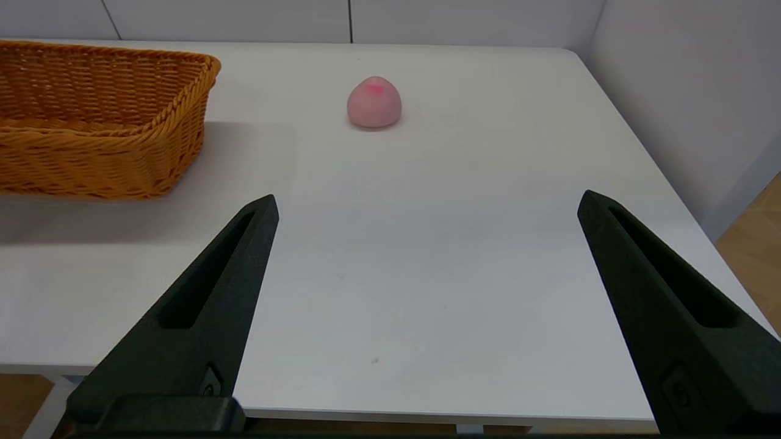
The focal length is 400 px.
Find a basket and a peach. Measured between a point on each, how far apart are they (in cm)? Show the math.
Basket: at (97, 116), depth ≈ 46.9 cm
Peach: at (374, 102), depth ≈ 45.2 cm
Difference across the image ≈ 33.4 cm
Depth difference = 46.9 - 45.2 = 1.7 cm
Distance = √(difference across the image² + depth difference²) = √(33.4² + 1.7²) = 33.4 cm
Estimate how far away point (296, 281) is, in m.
0.312
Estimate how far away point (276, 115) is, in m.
0.500
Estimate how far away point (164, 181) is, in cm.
37.6
